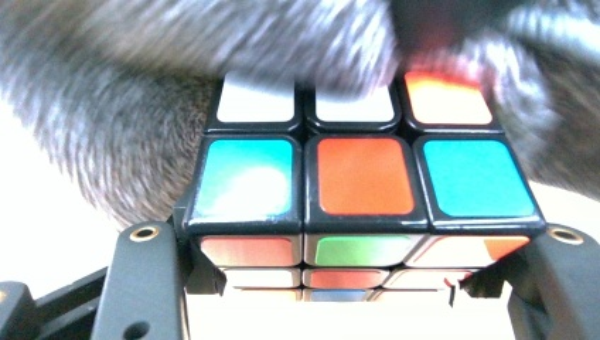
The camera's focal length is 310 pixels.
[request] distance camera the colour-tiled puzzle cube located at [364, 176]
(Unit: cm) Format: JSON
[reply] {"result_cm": 6.2}
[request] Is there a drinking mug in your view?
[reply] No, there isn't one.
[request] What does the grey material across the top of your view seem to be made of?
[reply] It seems to be soft fur or a fluffy, fur-like fabric.
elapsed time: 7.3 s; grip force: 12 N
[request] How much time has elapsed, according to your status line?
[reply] 7.3 s
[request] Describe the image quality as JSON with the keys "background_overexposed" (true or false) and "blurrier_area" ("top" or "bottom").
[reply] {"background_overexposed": true, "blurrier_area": "top"}
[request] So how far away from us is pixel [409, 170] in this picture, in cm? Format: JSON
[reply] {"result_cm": 6.3}
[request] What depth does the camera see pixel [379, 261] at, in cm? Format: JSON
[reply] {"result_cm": 7.0}
